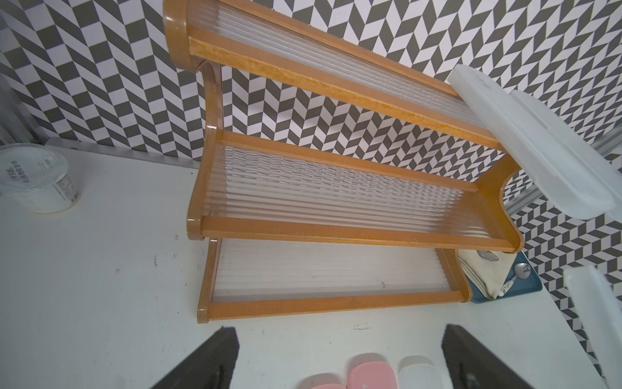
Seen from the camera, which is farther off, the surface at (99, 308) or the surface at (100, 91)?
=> The surface at (100, 91).
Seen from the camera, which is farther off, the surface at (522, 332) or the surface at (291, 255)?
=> The surface at (522, 332).
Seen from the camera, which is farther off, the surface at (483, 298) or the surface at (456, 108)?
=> The surface at (483, 298).
